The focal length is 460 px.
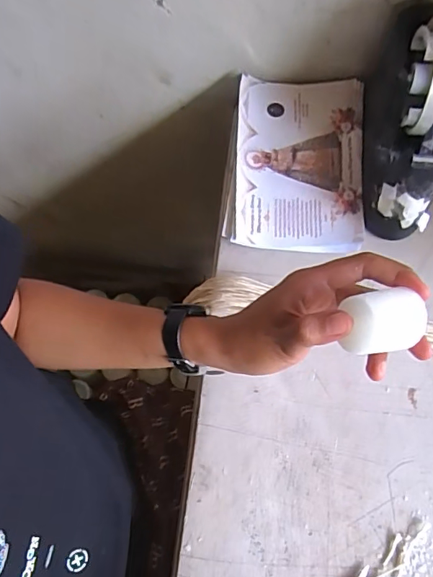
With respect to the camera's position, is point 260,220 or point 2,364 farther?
point 260,220

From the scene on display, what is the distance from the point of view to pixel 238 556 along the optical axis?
0.367 meters

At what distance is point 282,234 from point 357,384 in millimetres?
180

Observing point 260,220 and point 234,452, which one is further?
point 260,220

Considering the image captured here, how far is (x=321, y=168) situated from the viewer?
0.554m

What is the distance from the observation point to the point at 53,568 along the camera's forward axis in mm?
293

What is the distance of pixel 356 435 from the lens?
41.6cm

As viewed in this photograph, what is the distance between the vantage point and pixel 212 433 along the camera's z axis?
0.421 meters

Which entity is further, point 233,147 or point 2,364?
point 233,147

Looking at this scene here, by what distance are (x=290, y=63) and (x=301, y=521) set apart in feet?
1.671

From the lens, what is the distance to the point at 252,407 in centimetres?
43.1

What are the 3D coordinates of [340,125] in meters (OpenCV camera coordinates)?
(0.147, -0.172, 0.586)

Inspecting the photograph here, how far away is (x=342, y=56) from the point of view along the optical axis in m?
0.585

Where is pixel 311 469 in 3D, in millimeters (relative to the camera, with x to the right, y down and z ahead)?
(91, 176, 402)

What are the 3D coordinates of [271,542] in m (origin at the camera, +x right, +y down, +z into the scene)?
(0.051, 0.235, 0.373)

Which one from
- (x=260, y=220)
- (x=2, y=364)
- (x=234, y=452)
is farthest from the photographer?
(x=260, y=220)

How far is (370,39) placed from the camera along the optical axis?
0.562m

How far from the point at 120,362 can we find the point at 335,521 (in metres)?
0.243

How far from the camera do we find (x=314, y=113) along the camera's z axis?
1.968 feet

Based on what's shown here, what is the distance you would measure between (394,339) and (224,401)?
20.4 centimetres

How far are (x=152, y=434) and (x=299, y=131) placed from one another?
38.9cm

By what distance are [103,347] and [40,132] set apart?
44.0 centimetres

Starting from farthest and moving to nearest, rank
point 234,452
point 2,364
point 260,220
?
point 260,220 > point 234,452 > point 2,364
